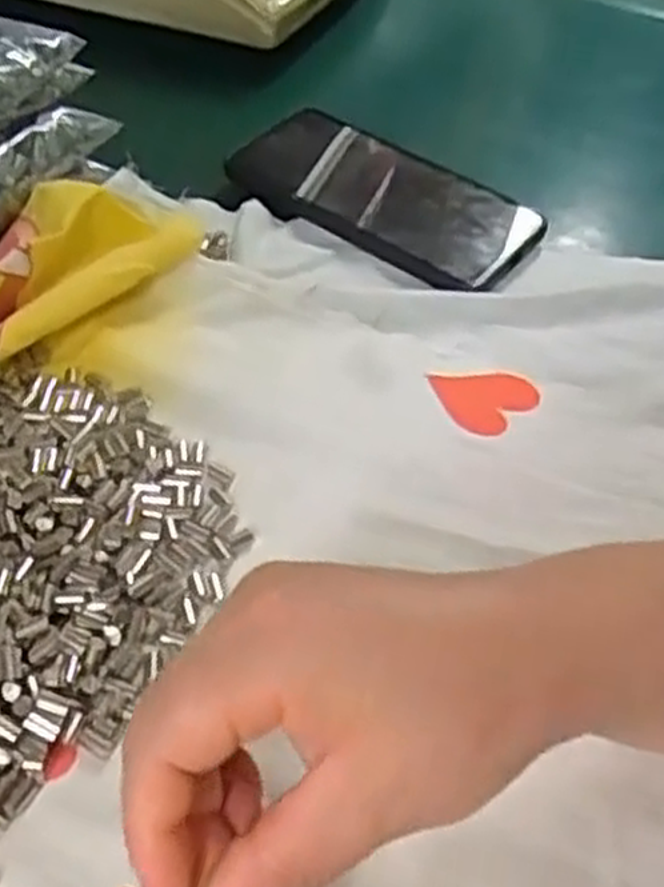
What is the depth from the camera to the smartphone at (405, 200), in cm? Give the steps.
Edges: (251, 141), (520, 262)
Actual size parallel to the image plane: about 15.7 cm
Size in the image = sqrt((520 - 251)^2 + (262 - 141)^2) = 295 px
Focal length: about 1000 px
Depth = focal length * actual size / size in the image = 1000 * 15.7 / 295 = 53.2 cm
